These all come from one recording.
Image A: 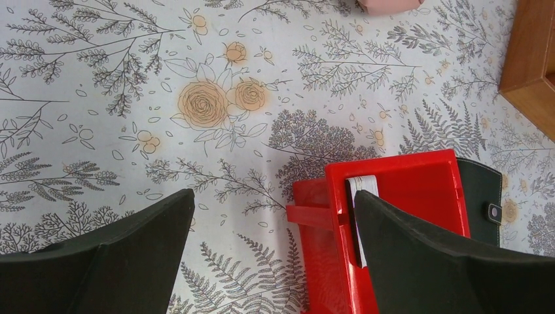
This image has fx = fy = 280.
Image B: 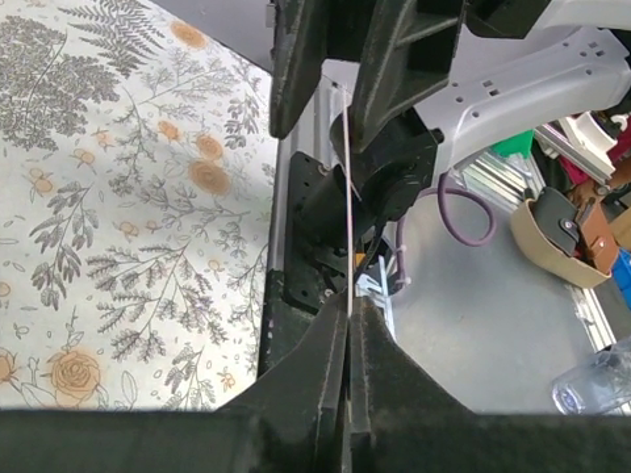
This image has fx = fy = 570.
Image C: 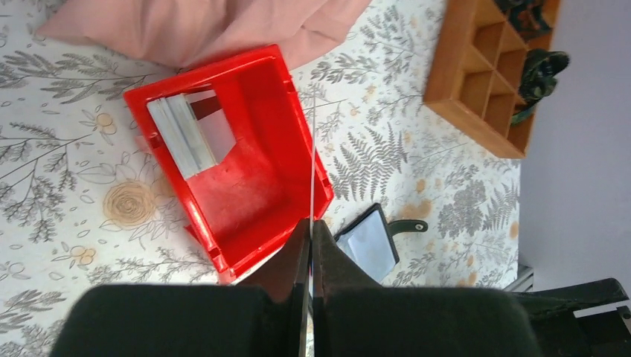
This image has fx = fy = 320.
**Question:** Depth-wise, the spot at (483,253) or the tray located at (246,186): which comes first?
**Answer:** tray located at (246,186)

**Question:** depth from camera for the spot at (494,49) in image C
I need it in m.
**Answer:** 0.50

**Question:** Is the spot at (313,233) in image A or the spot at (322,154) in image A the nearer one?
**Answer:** spot at (313,233) in image A

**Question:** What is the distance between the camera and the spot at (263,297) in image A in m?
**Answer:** 0.23

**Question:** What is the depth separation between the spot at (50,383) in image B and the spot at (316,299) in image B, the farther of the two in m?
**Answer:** 0.15

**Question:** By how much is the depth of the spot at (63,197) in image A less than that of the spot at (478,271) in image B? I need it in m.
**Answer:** 0.51

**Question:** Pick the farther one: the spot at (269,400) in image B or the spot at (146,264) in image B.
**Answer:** spot at (146,264) in image B

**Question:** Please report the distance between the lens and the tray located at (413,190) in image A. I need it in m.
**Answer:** 0.23

